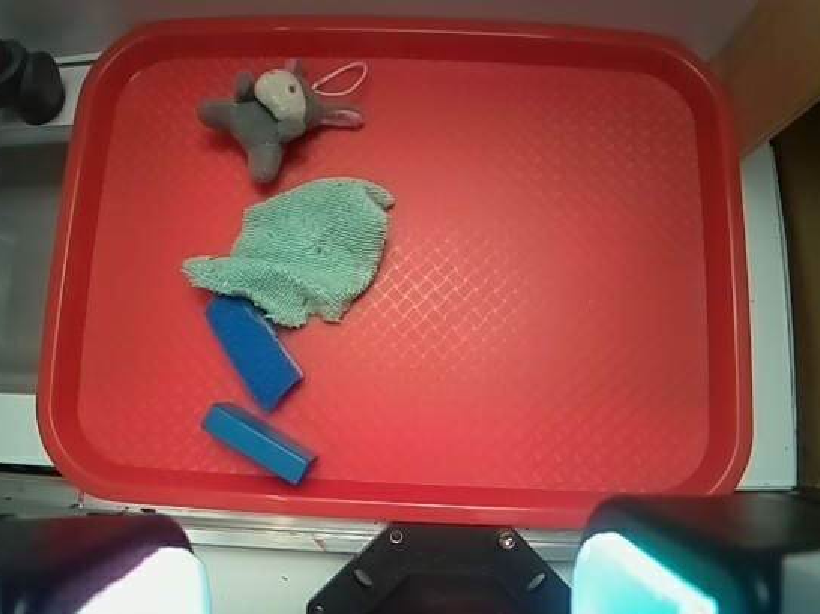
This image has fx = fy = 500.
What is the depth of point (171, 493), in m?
0.274
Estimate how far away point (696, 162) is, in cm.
29.6
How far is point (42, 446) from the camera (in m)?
0.296
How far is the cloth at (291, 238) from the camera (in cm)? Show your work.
Real size ≈ 8.8 cm
Endpoints: (243, 216), (375, 276)
Size in pixels = √((375 - 243)² + (276 - 216)²) = 145 px
Distance from the camera = focal length · real size / size in pixels = 500 · 8.8 / 145 = 30.3 cm
